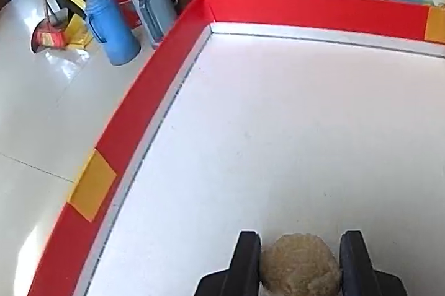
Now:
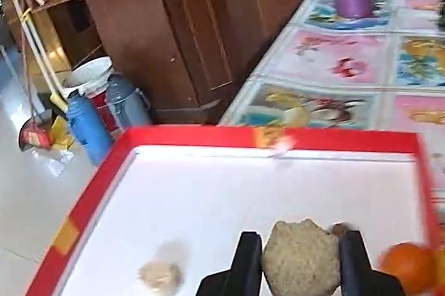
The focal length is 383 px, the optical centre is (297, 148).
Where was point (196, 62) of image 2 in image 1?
out of view
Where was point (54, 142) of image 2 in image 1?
[69, 42]
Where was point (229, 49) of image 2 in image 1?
out of view
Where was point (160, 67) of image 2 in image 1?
out of view
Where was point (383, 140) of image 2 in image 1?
out of view
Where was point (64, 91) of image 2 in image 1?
out of view
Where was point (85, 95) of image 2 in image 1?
out of view
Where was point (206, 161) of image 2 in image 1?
[338, 52]
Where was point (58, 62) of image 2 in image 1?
out of view
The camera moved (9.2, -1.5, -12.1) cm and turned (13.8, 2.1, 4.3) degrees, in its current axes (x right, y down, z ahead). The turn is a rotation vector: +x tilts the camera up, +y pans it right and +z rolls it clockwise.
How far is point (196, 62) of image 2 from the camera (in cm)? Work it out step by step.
In image 1: out of view, so can't triangulate
Depth ≈ 157.5 cm
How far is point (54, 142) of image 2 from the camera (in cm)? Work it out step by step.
In image 1: (69, 42)
Lens distortion: too large to triangulate
Depth ≈ 184.8 cm
